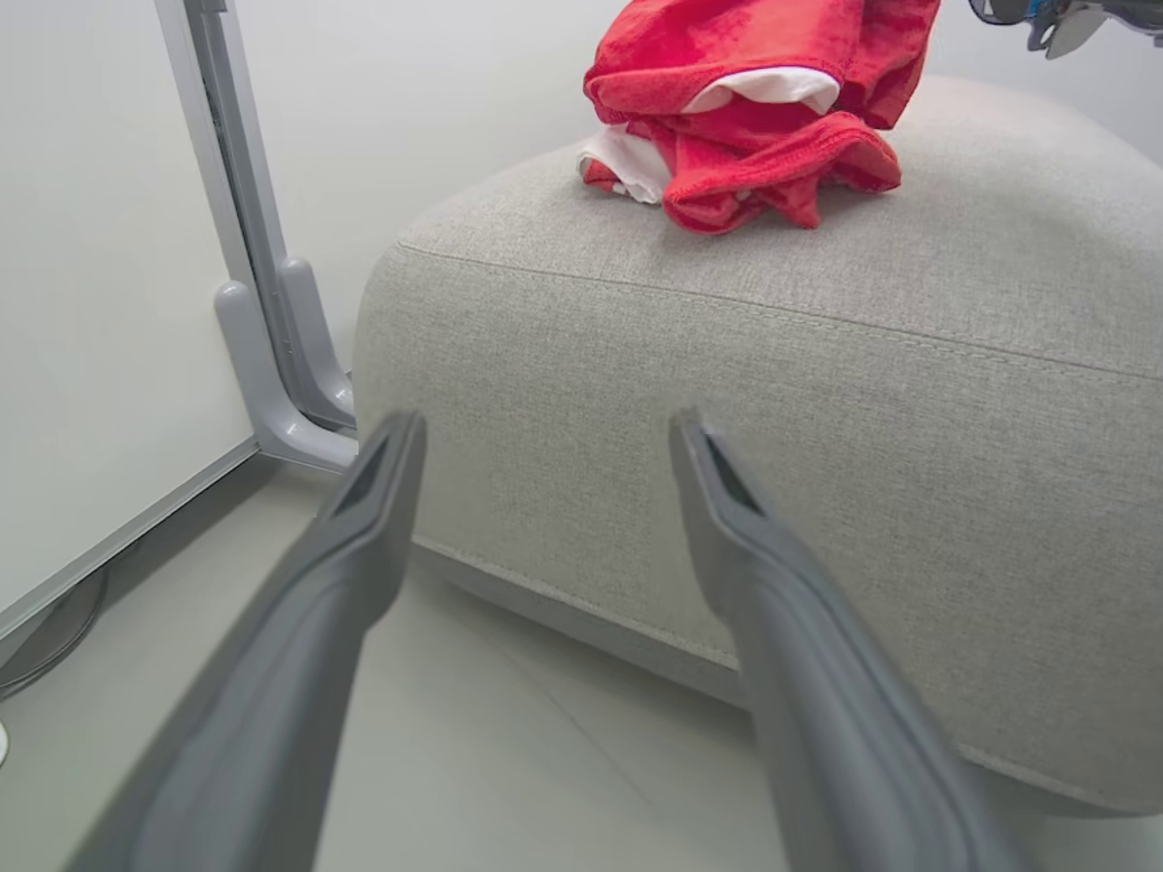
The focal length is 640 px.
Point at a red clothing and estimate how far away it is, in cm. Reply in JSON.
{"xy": [763, 104], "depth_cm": 31.7}
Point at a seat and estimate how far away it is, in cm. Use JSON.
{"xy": [906, 390], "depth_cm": 27.6}
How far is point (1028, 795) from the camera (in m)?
0.323
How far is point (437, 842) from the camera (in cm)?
40.8
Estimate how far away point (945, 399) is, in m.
0.270
